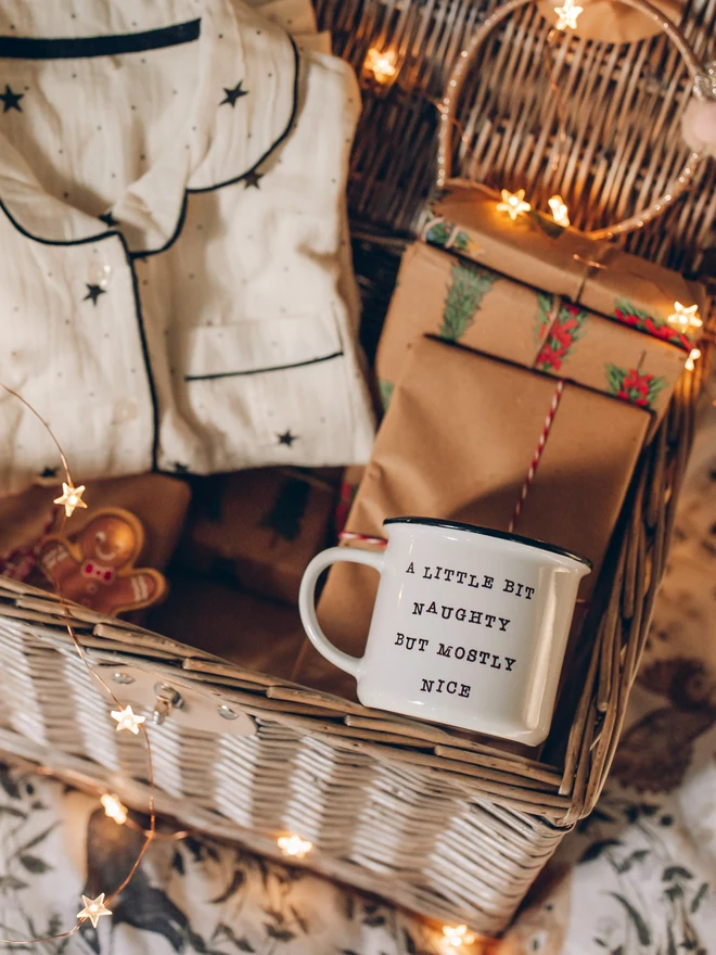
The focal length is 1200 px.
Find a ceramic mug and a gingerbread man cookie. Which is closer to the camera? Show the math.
Ceramic mug: pixel (459, 626), depth ≈ 53.4 cm
Gingerbread man cookie: pixel (103, 564), depth ≈ 64.7 cm
Comparison: 53.4 < 64.7
Answer: ceramic mug
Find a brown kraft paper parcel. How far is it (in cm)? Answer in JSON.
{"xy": [480, 471], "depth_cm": 63.6}
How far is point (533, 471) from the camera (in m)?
0.630
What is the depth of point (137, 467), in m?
0.672
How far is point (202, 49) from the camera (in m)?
0.635
